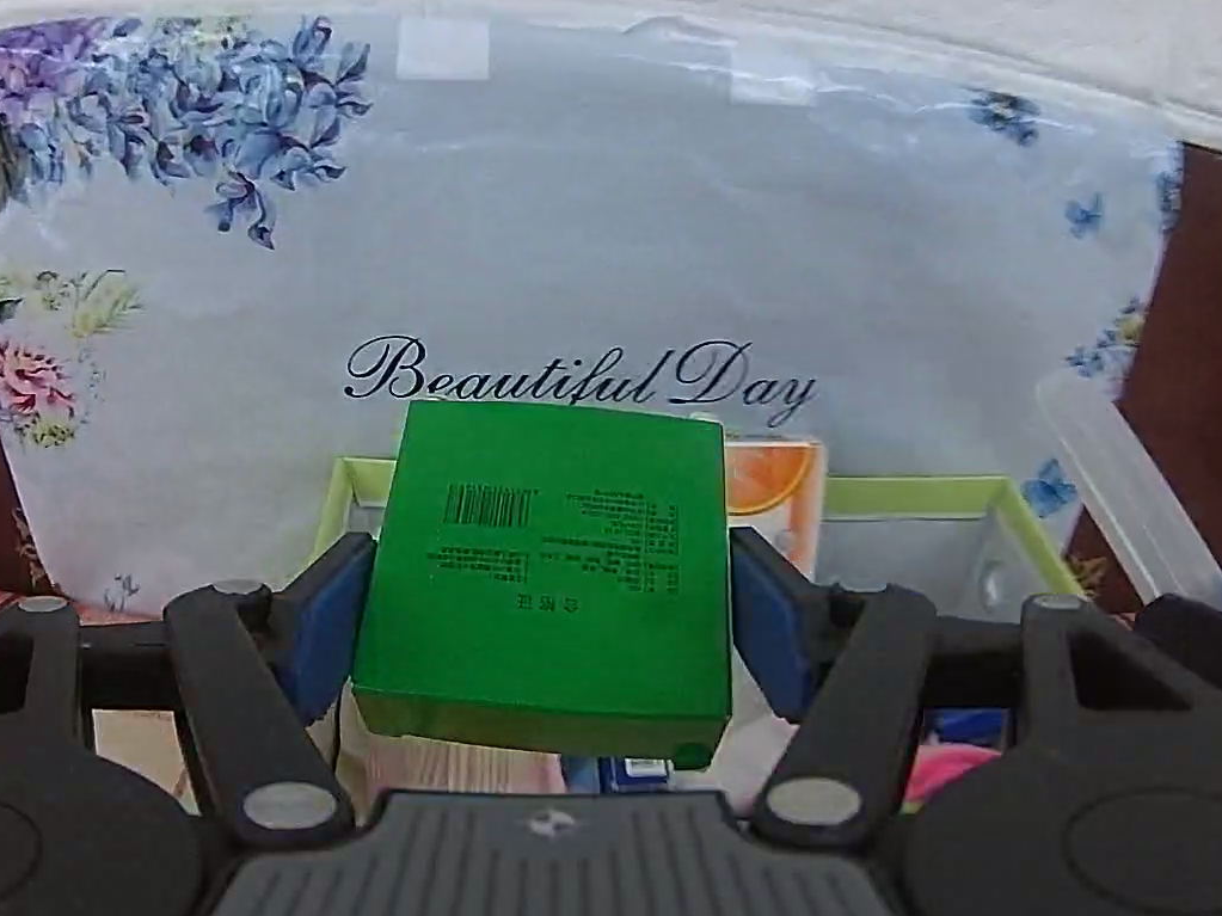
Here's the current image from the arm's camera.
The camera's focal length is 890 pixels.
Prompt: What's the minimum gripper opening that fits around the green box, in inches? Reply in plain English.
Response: My estimate is 2.2 inches.

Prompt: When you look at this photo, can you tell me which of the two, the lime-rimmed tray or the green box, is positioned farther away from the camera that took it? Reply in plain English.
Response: The lime-rimmed tray, by depth.

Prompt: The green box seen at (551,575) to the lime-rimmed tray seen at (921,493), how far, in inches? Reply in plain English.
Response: 10.0 inches

